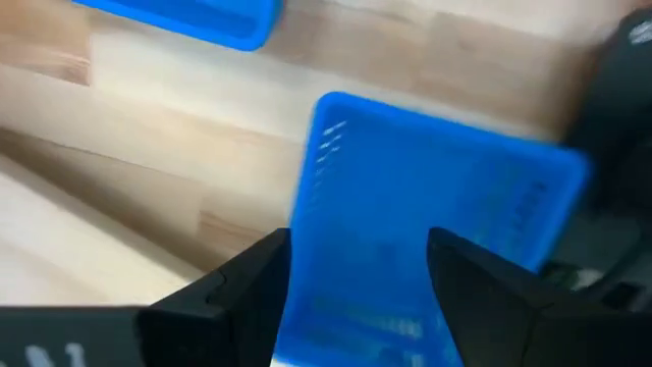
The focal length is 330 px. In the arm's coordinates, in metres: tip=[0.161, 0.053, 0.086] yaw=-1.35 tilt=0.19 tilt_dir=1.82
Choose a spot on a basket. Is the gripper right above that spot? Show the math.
Basket: pixel (409, 172)
Spot straight below the gripper: (376, 158)
Error right in the picture ≈ 0.021 m
Error up in the picture ≈ -0.008 m
Picture right, in the arm's axes = (cos(yaw), sin(yaw)) = (cos(-1.35), sin(-1.35)) = (0.219, -0.976)
Picture up, in the arm's axes = (-sin(yaw), cos(yaw)) = (0.976, 0.219)
Move = error right * picture right + error up * picture up = 0.021 * (0.219, -0.976) + (-0.008) * (0.976, 0.219) = (-0.003, -0.022) m
New position = tip + move = (0.161, 0.053) + (-0.003, -0.022) = (0.158, 0.031) m
Length of the move = sqrt((-0.003)^2 + (-0.022)^2) = 0.022 m
Lined up (within 0.02 m)? 0.022 >= 0.02, so no
